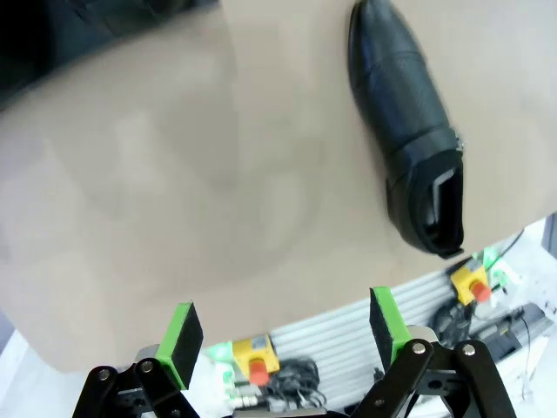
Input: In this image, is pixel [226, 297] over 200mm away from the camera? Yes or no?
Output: Yes
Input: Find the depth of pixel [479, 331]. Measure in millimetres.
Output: 732mm
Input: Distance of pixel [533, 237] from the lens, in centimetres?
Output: 61.0cm
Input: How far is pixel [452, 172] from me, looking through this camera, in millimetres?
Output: 267mm
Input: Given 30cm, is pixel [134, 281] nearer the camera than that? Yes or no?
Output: No
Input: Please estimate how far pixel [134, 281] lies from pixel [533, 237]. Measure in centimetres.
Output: 85.2cm
